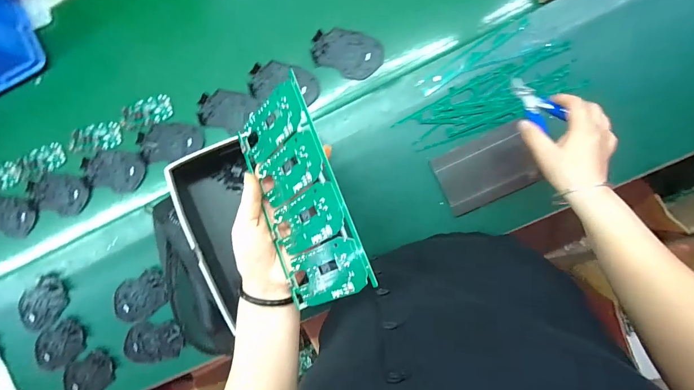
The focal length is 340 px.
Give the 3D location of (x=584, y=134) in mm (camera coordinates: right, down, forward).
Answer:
(266, -68, 380)

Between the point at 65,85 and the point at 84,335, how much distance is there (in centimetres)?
46.0

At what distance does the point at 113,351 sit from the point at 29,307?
7.25 inches

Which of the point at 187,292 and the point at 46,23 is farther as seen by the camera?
the point at 46,23

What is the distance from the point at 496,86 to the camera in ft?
1.718

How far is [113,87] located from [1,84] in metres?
0.184

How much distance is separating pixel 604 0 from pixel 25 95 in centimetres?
98.4

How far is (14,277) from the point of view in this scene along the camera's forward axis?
634 millimetres

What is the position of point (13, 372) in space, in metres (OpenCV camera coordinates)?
(-0.646, 0.344, 0.655)

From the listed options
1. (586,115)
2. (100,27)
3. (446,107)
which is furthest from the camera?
(100,27)

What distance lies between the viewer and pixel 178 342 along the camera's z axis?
1.985 ft

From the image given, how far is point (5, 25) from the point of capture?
574 mm

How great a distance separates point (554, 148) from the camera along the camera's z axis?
0.390 metres

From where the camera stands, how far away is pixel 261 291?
337mm

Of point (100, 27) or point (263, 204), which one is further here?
point (100, 27)

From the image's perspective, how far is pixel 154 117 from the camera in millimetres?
591

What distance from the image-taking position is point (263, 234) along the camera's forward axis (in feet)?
1.084

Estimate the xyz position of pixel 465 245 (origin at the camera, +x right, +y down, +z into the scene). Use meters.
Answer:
(0.163, 0.068, 0.468)

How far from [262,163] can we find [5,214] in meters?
0.637

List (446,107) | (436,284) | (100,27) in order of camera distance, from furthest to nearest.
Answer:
(100,27), (446,107), (436,284)

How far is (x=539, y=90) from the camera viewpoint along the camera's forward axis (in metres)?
0.511

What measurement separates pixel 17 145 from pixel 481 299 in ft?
2.723

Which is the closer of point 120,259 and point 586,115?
point 586,115
